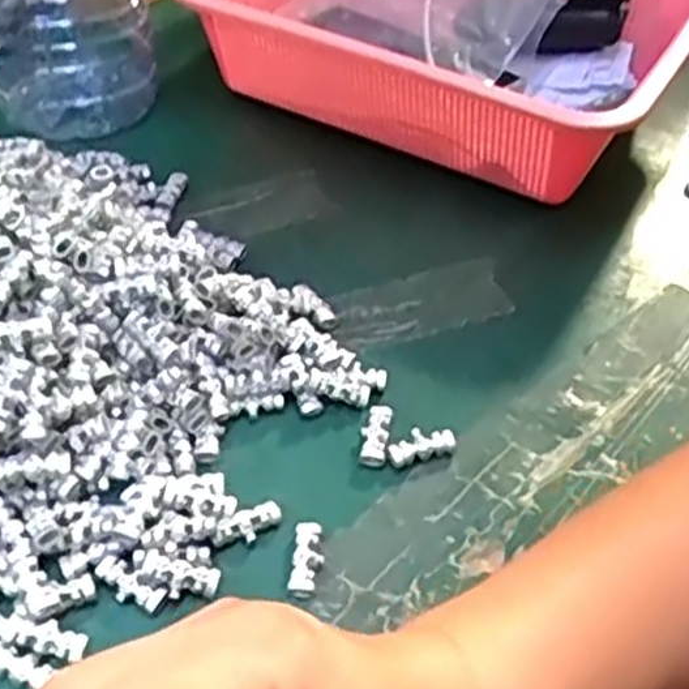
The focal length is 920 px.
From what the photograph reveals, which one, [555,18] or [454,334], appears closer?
[454,334]

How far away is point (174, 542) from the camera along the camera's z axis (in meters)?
0.37

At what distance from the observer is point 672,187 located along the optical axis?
55.8cm

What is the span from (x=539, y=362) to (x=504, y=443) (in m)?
0.06

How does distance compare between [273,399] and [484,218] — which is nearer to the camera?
[273,399]

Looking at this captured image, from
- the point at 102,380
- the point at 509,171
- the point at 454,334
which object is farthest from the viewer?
the point at 509,171

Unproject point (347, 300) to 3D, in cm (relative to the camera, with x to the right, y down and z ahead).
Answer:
(0.2, -2.3, 47.9)

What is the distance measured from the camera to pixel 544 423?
43.1cm

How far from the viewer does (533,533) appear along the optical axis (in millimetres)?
390

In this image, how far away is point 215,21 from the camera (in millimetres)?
548

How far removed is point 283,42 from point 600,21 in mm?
212

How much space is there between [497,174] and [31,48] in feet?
0.93

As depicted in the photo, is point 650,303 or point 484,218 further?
point 484,218

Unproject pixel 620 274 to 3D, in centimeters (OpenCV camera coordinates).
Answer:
(15.1, -3.8, 50.3)

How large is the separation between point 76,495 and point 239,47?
300 millimetres

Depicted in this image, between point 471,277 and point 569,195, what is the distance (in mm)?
79

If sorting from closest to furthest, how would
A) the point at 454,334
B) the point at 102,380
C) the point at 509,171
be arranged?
the point at 102,380 < the point at 454,334 < the point at 509,171

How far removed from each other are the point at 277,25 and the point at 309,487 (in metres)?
0.27

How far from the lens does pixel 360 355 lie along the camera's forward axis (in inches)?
17.76

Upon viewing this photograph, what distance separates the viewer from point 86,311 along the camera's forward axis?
0.41 metres

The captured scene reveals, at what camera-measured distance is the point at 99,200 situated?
1.561ft

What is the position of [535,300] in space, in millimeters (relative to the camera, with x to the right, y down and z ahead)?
(102, -23, 494)

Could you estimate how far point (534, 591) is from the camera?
0.933 ft
